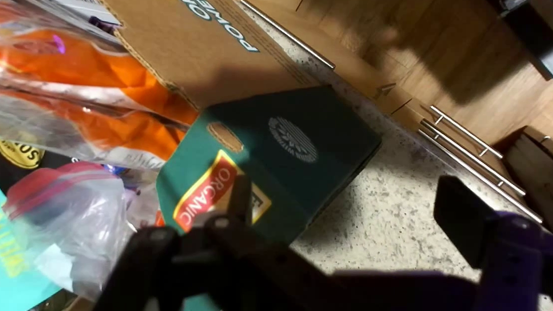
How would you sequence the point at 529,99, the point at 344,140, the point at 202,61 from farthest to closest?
1. the point at 529,99
2. the point at 344,140
3. the point at 202,61

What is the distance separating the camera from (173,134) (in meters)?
0.316

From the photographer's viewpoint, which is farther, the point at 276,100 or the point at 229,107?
the point at 276,100

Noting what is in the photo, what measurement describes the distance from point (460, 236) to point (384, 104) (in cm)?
44.5

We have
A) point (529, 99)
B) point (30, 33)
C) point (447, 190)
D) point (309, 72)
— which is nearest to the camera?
point (447, 190)

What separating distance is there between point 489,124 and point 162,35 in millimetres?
1165

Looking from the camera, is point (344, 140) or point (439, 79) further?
point (439, 79)

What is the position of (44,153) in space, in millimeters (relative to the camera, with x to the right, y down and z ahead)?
(-302, -3, 472)

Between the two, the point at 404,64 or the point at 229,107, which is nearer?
the point at 229,107

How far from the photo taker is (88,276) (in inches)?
16.58

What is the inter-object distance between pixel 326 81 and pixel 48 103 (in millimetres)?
363

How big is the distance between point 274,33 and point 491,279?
1.661 feet

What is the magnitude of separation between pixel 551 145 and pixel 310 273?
1.007 meters

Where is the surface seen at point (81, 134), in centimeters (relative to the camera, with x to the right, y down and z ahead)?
(-13.0, -1.4, 24.2)

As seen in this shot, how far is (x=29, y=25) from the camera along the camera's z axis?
0.217 m

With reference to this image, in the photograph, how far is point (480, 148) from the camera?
946 mm

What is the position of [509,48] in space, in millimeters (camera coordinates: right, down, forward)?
(708, -325, 1108)

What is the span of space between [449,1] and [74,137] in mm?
1226

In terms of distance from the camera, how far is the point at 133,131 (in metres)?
0.273

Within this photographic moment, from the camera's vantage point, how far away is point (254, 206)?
0.809ft

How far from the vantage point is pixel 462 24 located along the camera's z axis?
45.05 inches

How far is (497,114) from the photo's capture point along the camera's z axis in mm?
1152

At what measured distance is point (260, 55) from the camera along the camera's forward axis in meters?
0.420
